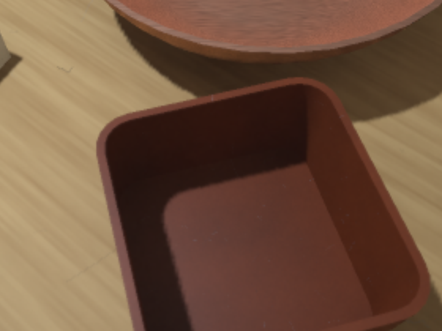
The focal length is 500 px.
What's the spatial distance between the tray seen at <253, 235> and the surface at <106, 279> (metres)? Approx. 0.061 m
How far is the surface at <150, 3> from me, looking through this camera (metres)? Approx. 0.256 m
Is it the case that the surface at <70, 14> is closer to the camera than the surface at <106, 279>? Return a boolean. False
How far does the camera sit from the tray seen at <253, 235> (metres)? Approx. 0.199 m
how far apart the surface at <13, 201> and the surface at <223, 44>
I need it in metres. Approx. 0.109 m
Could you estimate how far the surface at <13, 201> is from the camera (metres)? Approx. 0.204 m
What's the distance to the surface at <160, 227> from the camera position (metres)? Approx. 0.199 m
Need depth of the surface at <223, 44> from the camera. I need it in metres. Approx. 0.198 m
